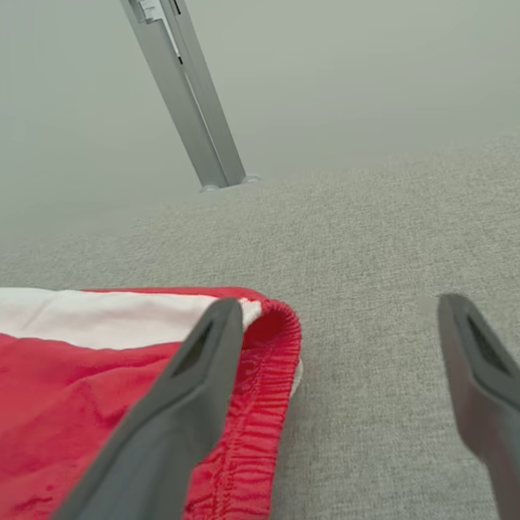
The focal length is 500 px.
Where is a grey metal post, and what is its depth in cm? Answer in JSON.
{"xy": [186, 68], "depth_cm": 64.5}
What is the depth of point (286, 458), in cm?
18.7
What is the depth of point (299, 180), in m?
0.399
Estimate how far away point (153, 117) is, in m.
0.685
